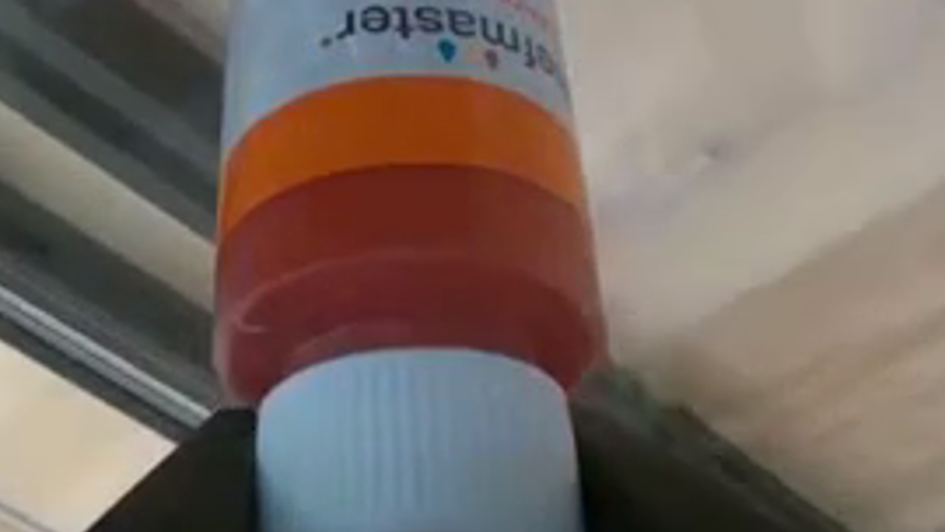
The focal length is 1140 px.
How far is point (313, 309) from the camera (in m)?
0.093
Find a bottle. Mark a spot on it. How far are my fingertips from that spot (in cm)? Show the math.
Where the fingertips would meet: at (413, 455), depth ≈ 11.0 cm
Bottle: at (407, 257), depth ≈ 9.1 cm
Ahead = object depth - fingertip depth = 9.1 - 11.0 = -1.9 cm
Right of the fingertips ≈ -0.2 cm
Down from the fingertips ≈ -1.9 cm
Straight-line distance = sqrt(ahead^2 + right^2 + down^2) = sqrt((-1.9)^2 + (-0.2)^2 + (-1.9)^2) = 2.7 cm
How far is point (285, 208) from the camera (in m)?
0.097
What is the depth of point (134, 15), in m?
0.196
